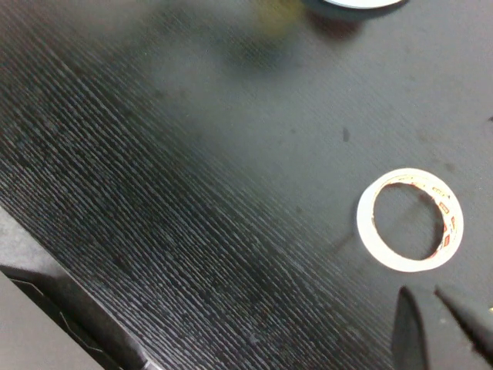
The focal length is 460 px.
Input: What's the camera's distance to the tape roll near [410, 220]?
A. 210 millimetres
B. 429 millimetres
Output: B
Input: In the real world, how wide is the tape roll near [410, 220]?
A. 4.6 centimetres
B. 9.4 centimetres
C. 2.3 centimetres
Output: B
